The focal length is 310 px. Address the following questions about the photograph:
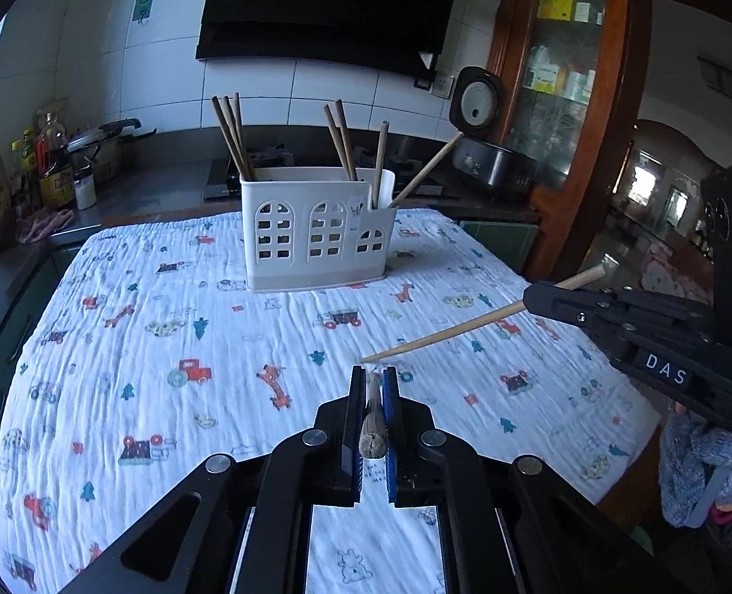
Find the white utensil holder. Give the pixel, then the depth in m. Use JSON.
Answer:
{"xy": [316, 233], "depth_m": 0.357}

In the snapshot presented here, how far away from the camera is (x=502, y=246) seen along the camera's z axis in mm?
1002

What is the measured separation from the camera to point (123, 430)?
0.629 ft

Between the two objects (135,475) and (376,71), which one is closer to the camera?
(135,475)

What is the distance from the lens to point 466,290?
0.450m

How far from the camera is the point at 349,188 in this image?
1.098 ft

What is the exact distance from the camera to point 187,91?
78.4 cm

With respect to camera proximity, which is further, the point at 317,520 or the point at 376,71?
the point at 376,71

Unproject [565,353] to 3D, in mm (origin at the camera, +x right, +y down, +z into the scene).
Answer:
(273, 78, 362)

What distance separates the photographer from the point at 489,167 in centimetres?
97.5

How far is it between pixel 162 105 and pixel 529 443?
51.45 inches

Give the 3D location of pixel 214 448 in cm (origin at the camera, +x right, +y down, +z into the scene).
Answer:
(-12.2, 12.1, 20.8)

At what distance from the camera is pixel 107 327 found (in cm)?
27.7

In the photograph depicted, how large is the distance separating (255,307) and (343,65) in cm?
105.3

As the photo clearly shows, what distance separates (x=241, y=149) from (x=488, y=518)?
0.373 meters

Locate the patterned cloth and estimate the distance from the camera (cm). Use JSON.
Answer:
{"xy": [169, 334], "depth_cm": 29.2}

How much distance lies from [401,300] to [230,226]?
0.334m

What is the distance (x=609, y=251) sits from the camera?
3479 millimetres

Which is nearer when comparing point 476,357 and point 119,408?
point 119,408

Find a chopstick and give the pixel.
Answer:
(373, 426)
